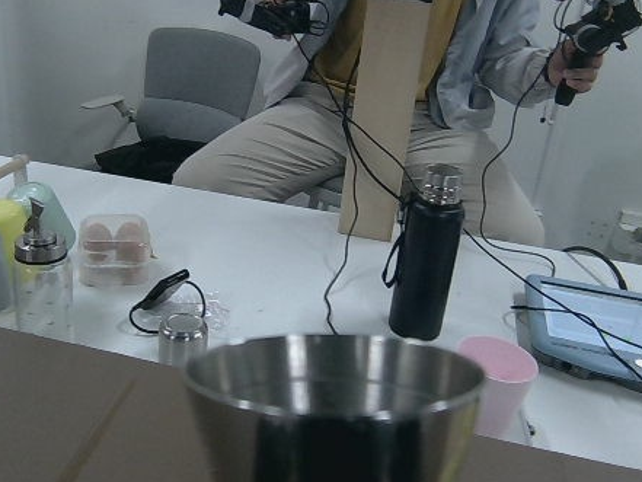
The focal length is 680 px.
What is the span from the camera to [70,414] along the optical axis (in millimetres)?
537

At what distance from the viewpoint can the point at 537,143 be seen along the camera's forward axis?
240.6 centimetres

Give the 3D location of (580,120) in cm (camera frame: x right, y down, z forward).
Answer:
(87.1, -40.9, 236.0)

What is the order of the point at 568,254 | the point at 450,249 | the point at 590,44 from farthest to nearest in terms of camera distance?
1. the point at 568,254
2. the point at 590,44
3. the point at 450,249

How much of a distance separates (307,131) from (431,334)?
2.248 feet

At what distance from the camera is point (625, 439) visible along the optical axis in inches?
30.54

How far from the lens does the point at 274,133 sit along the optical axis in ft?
4.699

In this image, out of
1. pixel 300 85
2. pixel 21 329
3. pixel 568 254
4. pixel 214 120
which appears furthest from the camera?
pixel 214 120

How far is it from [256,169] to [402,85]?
415 mm

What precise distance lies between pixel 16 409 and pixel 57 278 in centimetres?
18.1

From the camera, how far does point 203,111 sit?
2.314 meters

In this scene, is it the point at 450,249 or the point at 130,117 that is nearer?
the point at 450,249

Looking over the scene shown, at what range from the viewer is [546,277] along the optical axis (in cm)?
105.8

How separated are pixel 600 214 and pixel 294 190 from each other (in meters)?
1.452

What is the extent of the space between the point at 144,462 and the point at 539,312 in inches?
24.76

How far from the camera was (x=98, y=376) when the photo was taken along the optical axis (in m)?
0.583

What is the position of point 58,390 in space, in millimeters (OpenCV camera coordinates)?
(-222, 128, 561)

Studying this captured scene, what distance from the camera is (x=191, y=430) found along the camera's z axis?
1.772 feet

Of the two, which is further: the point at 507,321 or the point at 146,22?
the point at 146,22

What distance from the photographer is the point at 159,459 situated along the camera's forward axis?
1.665 ft

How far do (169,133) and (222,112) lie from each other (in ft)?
0.651

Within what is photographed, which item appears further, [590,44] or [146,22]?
[146,22]

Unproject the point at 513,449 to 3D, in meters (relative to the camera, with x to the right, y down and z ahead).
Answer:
(0.157, 0.171, 0.573)
